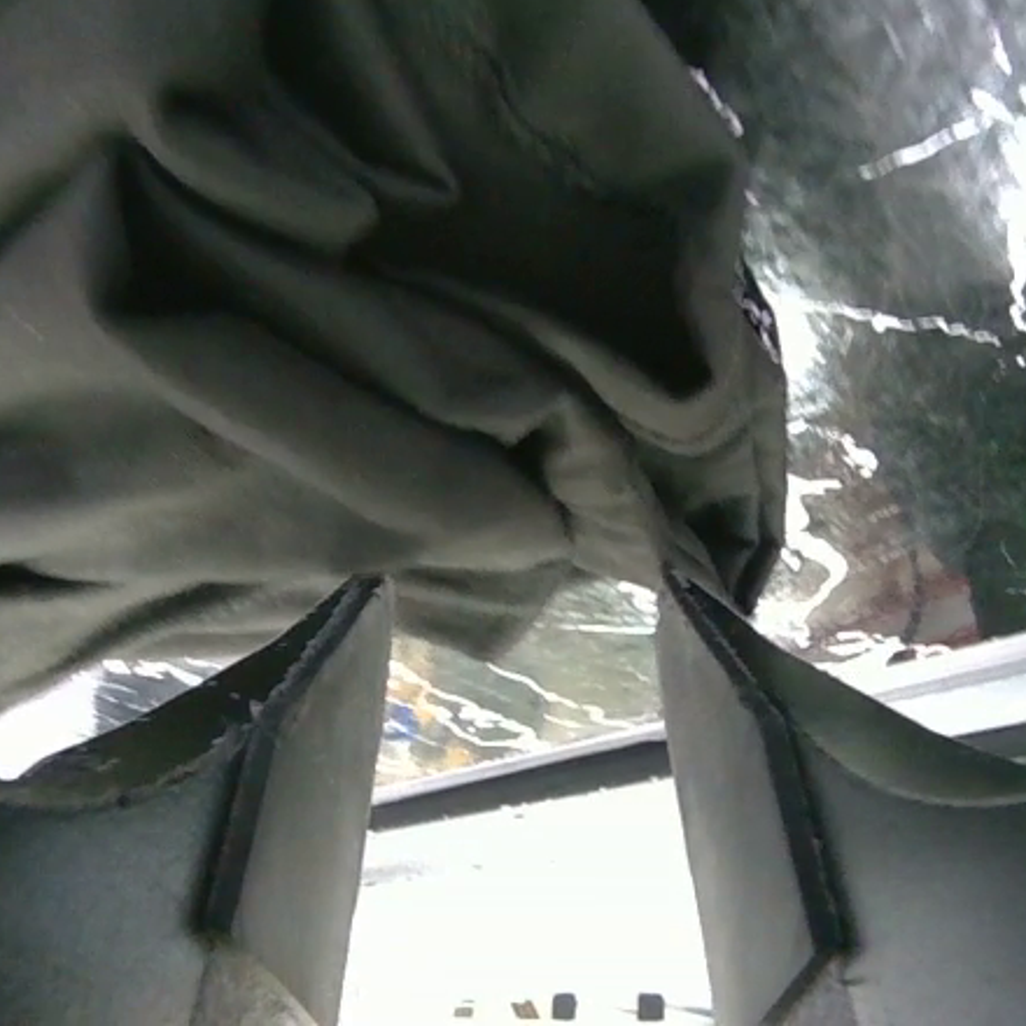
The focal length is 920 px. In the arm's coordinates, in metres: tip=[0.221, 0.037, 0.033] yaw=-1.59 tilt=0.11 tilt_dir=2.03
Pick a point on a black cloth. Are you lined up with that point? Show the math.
Black cloth: pixel (243, 257)
Where the gripper would land: (521, 572)
Error right in the picture ≈ -0.026 m
Error up in the picture ≈ 0.072 m
Picture right, in the arm's axes = (cos(yaw), sin(yaw)) = (cos(-1.59), sin(-1.59)) = (-0.019, -1.000)
Picture up, in the arm's axes = (-sin(yaw), cos(yaw)) = (1.000, -0.019)
Move = error right × picture right + error up × picture up = -0.026 × (-0.019, -1.000) + 0.072 × (1.000, -0.019) = (0.072, 0.025) m
New position = tip + move = (0.221, 0.037) + (0.072, 0.025) = (0.293, 0.062) m
Distance to move = √(0.072² + 0.025²) = 0.076 m
Lined up (within 0.02 m)? 0.076 ≥ 0.02, so no
